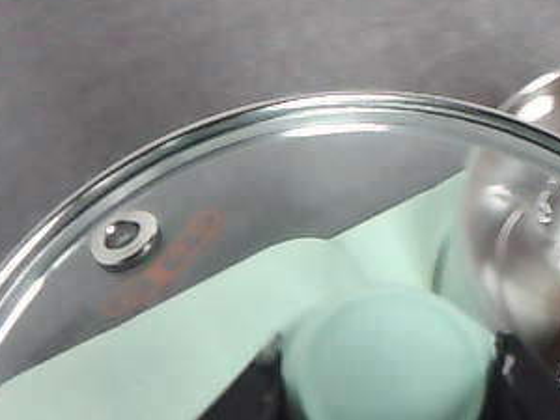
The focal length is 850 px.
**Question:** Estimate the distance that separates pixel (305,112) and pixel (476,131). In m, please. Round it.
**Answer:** Roughly 0.04 m

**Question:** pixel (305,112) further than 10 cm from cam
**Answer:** Yes

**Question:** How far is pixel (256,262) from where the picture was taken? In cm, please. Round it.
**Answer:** Roughly 17 cm

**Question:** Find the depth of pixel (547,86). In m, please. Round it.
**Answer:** Roughly 0.31 m

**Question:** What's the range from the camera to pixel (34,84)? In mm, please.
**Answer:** Roughly 502 mm

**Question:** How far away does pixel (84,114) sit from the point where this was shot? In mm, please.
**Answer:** Roughly 492 mm

